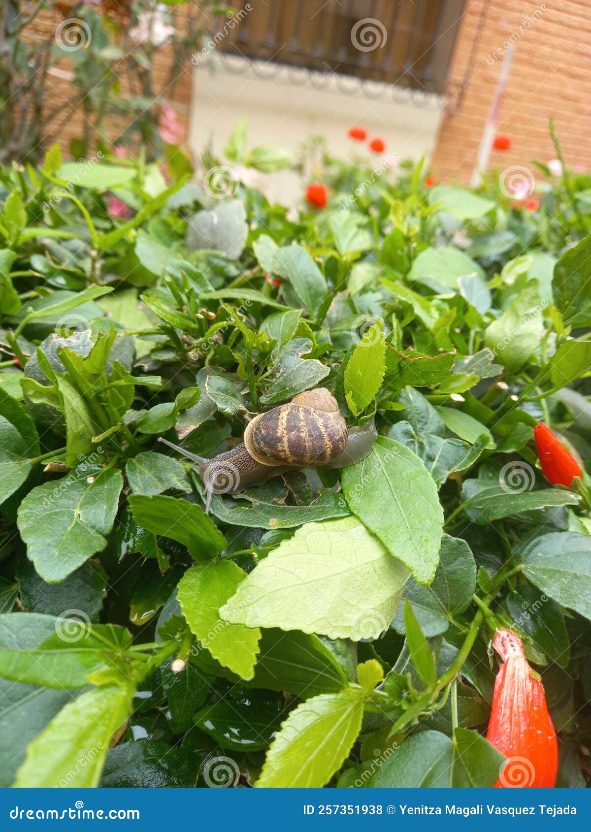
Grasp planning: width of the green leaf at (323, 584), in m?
0.032 m

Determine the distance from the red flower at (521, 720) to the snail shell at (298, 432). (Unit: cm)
10.0 cm

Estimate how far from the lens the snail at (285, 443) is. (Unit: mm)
217 mm

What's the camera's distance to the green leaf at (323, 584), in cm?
20.5 cm

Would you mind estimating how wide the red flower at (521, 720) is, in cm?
1.7 cm

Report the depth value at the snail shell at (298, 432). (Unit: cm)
21.6 cm

